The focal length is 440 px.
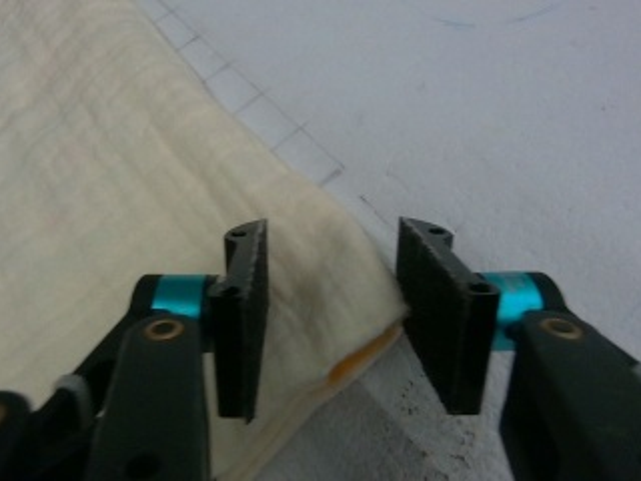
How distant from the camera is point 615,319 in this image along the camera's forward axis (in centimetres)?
10.5

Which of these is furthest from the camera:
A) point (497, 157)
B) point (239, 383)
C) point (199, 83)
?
point (199, 83)

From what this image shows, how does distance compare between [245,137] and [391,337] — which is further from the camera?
[245,137]

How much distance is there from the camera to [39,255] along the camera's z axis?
123mm

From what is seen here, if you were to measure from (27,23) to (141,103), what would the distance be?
75mm

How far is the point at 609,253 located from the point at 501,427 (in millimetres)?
62

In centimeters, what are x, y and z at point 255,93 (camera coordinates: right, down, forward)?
(-2.1, -4.8, 14.1)

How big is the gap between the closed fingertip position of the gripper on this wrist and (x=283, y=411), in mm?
37

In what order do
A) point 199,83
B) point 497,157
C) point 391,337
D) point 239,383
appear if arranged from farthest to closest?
point 199,83, point 497,157, point 391,337, point 239,383

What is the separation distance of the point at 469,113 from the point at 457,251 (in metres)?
0.04

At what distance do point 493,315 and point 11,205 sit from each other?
5.58 inches

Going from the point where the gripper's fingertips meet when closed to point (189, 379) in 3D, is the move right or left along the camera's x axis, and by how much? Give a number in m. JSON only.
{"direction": "left", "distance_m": 0.017}

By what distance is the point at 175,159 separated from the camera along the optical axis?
0.13m

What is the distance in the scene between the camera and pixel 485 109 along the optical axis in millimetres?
131

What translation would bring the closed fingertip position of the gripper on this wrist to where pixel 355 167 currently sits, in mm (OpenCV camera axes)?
(10, -27, 14)

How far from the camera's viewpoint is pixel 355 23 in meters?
0.15

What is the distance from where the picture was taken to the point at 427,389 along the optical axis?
102 mm

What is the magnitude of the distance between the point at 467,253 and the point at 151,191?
0.09 m

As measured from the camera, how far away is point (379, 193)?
0.403 ft

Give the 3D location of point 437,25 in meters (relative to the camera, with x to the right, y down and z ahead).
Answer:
(0.038, -0.071, 0.146)

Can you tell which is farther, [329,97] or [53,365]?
[329,97]

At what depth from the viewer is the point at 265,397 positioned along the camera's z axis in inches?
3.57

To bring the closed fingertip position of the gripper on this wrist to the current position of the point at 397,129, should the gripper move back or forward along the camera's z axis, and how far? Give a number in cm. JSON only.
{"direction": "forward", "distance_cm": 1.8}

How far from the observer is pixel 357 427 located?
0.10 m

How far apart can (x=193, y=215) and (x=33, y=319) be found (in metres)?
0.05

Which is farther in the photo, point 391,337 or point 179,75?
point 179,75

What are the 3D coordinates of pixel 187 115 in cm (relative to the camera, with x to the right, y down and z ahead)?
(-4.4, -4.1, 14.0)
